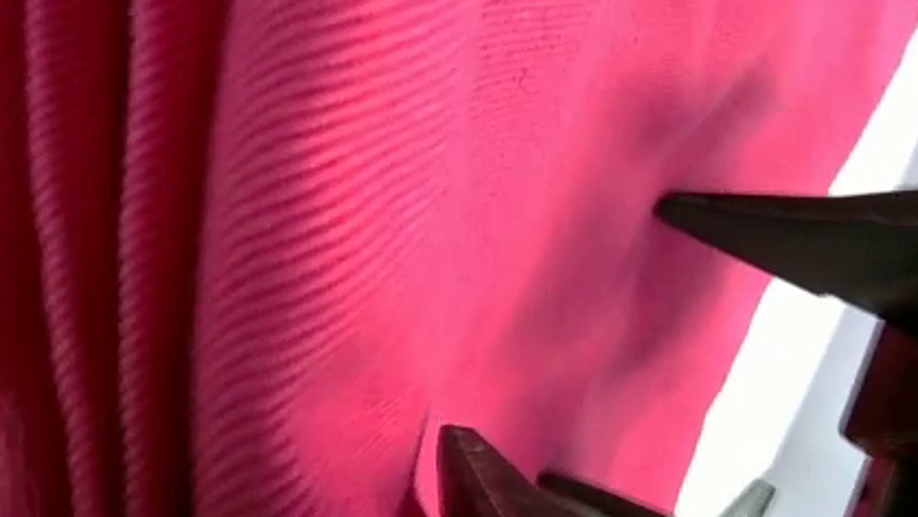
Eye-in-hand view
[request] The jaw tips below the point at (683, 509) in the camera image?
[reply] no
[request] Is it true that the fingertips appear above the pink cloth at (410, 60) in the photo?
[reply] no
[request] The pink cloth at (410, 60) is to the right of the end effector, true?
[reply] yes
